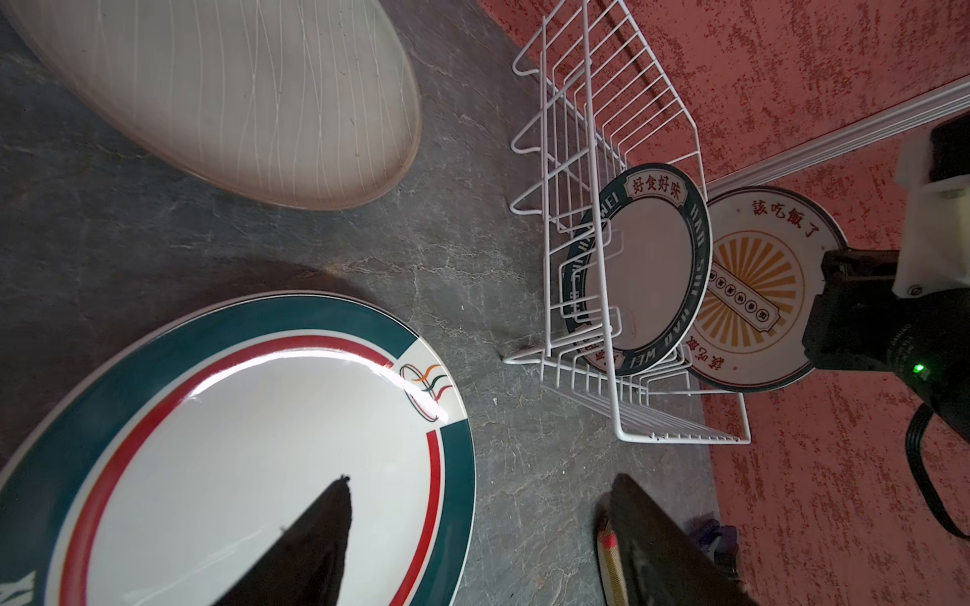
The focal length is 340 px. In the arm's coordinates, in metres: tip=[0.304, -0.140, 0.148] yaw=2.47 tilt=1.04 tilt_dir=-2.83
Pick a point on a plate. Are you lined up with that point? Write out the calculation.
Plate: pixel (776, 232)
Going straight down, the gripper lands at: (316, 460)
Gap right in the image ~ 0.338 m
Gap up in the image ~ 0.182 m
Image right, in the arm's axes = (cos(yaw), sin(yaw)) = (cos(2.47), sin(2.47)) = (-0.783, 0.622)
Image up, in the arm's axes = (-sin(yaw), cos(yaw)) = (-0.622, -0.783)
Move = gap right * image right + gap up * image up = 0.338 * (-0.783, 0.622) + 0.182 * (-0.622, -0.783) = (-0.378, 0.068) m
New position = tip + move = (0.304, -0.140) + (-0.378, 0.068) = (-0.074, -0.072) m
Length of the move = sqrt((-0.378)**2 + 0.068**2) = 0.384 m
Lined up (within 0.02 m)? 0.384 >= 0.02, so no
